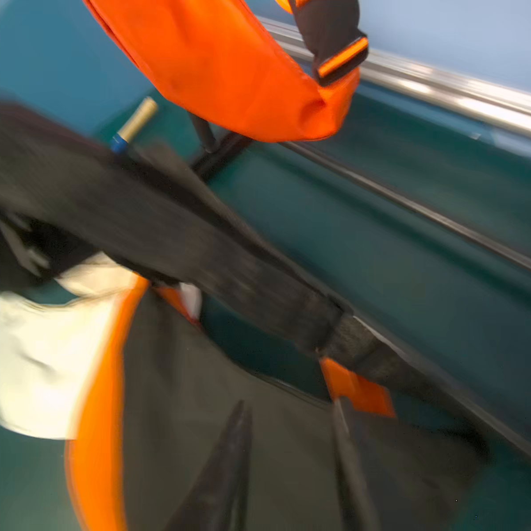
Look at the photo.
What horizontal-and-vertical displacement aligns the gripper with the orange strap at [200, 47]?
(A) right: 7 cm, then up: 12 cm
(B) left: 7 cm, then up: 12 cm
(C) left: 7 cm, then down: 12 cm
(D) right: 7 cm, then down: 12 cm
(B)
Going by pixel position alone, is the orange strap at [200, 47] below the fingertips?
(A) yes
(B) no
(B)
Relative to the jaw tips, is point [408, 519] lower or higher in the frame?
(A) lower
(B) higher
(A)
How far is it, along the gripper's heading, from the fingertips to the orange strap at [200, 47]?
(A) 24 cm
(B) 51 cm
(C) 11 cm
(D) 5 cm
(A)
